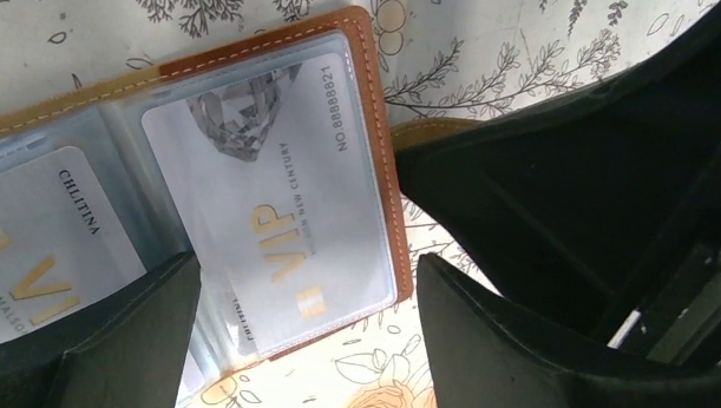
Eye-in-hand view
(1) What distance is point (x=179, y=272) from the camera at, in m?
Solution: 0.125 metres
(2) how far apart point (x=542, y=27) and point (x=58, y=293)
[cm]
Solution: 17.5 centimetres
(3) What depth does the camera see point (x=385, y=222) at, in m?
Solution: 0.159 metres
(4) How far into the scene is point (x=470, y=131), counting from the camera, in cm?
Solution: 13.8 centimetres
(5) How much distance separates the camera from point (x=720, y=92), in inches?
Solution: 3.5 inches
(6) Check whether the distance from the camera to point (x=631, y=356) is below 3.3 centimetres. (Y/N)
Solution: N
